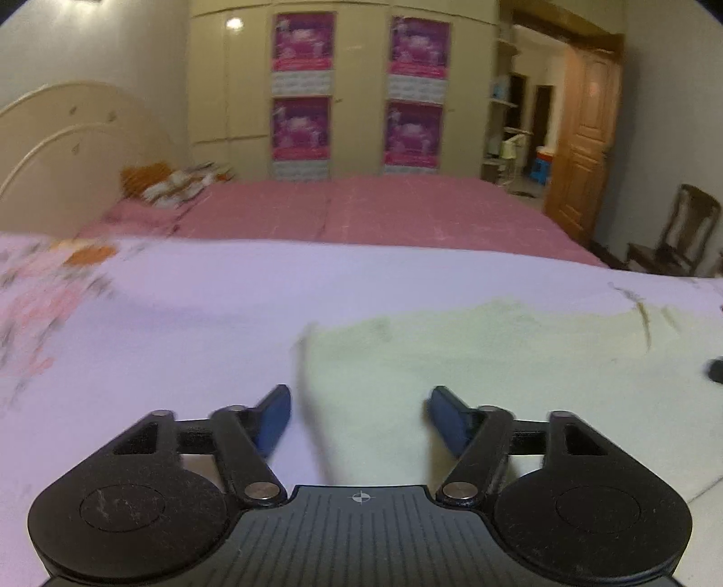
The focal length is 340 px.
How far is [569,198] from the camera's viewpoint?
2603 mm

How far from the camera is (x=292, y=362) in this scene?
0.164m

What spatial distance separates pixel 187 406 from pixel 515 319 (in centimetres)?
19.0

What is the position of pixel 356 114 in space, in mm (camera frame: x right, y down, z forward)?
(-45, -1312, 1935)

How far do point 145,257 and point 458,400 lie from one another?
0.850 ft

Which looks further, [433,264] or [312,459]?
[433,264]

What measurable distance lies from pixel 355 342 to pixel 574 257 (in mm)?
1090

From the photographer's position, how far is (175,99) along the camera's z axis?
1.538 metres

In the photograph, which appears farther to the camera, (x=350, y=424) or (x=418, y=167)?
(x=418, y=167)

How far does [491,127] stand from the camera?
2.319 metres

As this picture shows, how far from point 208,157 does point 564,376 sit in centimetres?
245.4

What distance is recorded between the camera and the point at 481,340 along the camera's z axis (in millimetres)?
181

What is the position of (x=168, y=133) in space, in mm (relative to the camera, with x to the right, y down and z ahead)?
(-1158, -1072, 1538)

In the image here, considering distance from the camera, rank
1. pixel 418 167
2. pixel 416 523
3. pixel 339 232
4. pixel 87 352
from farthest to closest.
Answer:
pixel 418 167 → pixel 339 232 → pixel 87 352 → pixel 416 523

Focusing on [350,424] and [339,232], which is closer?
[350,424]

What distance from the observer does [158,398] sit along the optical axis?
0.135 metres

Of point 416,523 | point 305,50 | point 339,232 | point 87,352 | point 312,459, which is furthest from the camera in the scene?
point 305,50

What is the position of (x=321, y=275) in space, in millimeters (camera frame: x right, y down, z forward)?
(-29, -27, 232)

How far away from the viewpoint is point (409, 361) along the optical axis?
0.536ft

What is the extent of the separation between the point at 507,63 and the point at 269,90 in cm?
187.6

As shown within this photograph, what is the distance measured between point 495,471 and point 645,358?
0.209m

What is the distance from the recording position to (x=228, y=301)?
202mm

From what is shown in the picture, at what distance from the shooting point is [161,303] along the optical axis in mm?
193
